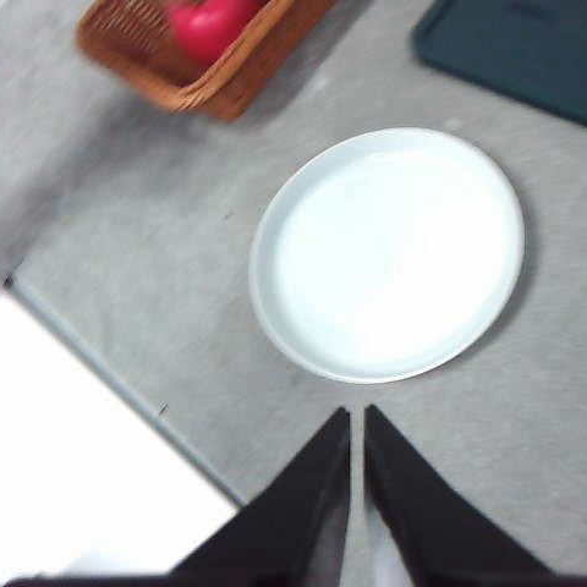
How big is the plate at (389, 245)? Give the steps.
True size: about 18.6 cm
Opposite edges: (251, 255), (521, 255)
Apparent size = 521 - 251 = 270 px
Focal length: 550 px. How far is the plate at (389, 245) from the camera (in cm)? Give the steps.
Depth = focal length * true size / apparent size = 550 * 18.6 / 270 = 37.9 cm
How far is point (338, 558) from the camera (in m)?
0.100
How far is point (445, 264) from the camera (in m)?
0.363
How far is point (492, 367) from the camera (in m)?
0.333
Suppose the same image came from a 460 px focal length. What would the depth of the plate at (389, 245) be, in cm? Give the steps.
Depth = focal length * true size / apparent size = 460 * 18.6 / 270 = 31.7 cm
